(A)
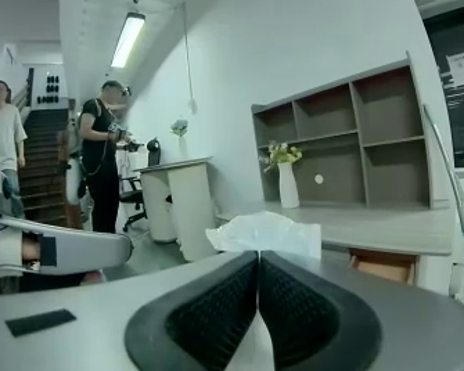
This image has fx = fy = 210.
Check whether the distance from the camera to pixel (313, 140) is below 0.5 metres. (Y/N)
N

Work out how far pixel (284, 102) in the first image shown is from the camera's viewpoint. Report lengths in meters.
1.019 metres.

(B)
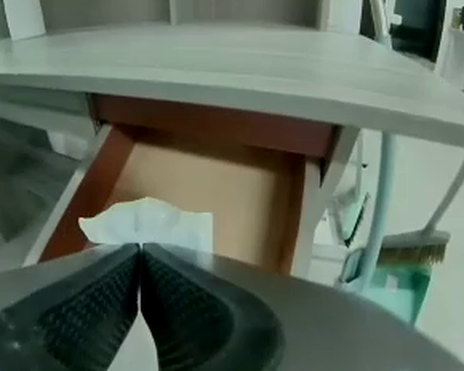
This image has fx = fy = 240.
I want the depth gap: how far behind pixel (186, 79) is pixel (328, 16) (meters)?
0.225 metres more distance.

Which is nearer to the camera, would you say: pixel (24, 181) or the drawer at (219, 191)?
The drawer at (219, 191) is closest.

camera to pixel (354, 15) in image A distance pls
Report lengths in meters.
0.697 metres from the camera.

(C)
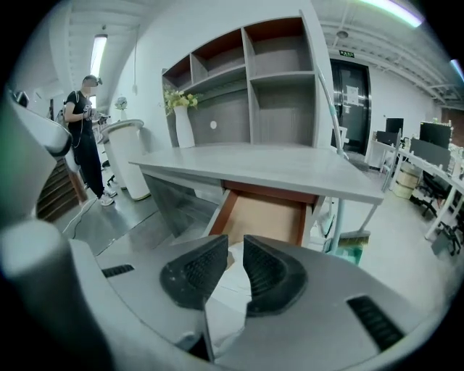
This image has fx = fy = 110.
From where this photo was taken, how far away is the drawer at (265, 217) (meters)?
Somewhere near 0.260 metres.

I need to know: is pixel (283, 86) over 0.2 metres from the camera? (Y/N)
Y

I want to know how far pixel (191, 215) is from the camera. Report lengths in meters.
It's roughly 0.757 metres from the lens.

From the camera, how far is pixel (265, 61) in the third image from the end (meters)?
Around 1.202 metres.

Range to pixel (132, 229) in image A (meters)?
Somewhere near 2.819 metres.

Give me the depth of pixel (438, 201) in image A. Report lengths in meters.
Depth: 0.622 metres.

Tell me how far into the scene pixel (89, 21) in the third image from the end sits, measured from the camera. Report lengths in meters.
1.939 metres, roughly.

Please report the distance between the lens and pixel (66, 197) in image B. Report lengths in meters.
Roughly 0.173 metres from the viewpoint.

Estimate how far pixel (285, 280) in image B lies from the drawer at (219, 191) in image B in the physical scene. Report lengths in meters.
About 0.166 metres apart.

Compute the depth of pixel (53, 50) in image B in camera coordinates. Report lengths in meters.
Roughly 0.211 metres from the viewpoint.

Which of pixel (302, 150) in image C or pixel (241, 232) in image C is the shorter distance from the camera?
I'd say pixel (241, 232) in image C.

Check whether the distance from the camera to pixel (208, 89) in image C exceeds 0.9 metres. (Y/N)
N

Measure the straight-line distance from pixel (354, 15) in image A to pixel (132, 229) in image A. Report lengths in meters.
Estimated: 3.212 metres.

